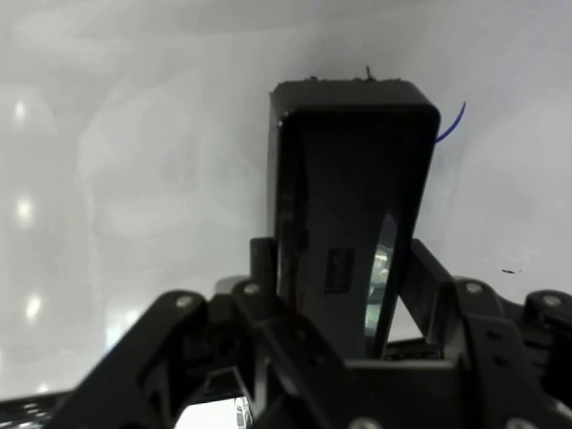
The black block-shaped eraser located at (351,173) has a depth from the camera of 6 inches.
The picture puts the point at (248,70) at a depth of 6 inches.
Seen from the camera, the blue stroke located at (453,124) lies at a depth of 8 inches.
